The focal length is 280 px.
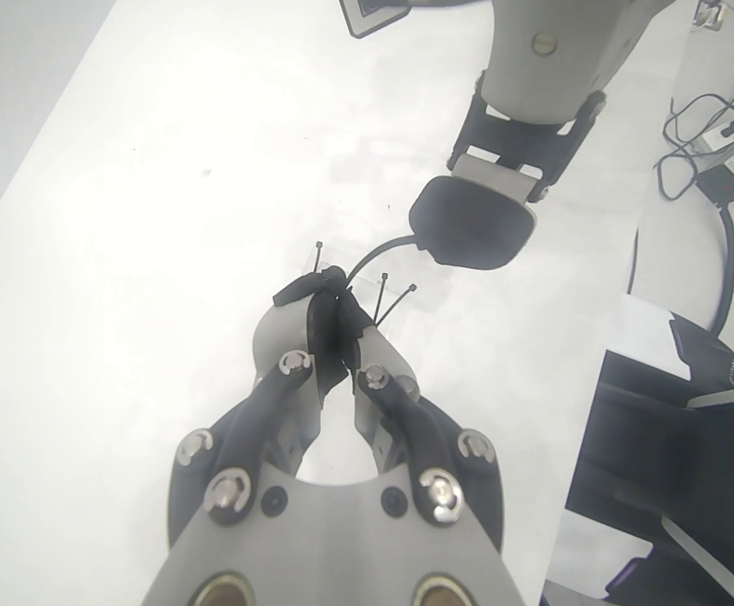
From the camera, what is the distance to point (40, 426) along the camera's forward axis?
225mm

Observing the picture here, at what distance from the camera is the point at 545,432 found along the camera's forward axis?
0.863 feet

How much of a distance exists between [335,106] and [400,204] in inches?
5.04

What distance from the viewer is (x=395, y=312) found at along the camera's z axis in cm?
26.8

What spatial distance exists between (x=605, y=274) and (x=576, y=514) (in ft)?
1.723

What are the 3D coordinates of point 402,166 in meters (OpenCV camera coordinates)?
(0.033, -0.140, 0.289)

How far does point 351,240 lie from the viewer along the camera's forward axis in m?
0.274

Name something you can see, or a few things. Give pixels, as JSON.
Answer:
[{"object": "black zip tie", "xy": [393, 243]}]

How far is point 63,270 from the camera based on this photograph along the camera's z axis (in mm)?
244

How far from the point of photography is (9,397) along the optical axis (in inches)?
8.88

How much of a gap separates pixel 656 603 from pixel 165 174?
1.062 m

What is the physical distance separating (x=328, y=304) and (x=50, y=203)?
348mm

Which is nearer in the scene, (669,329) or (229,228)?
(229,228)

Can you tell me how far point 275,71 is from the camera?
0.952 ft

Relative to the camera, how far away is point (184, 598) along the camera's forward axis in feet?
0.144

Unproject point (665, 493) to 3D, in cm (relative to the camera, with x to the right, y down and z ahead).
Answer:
(50.4, 32.5, 53.4)

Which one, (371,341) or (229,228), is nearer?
(371,341)

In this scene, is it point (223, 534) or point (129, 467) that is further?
point (129, 467)
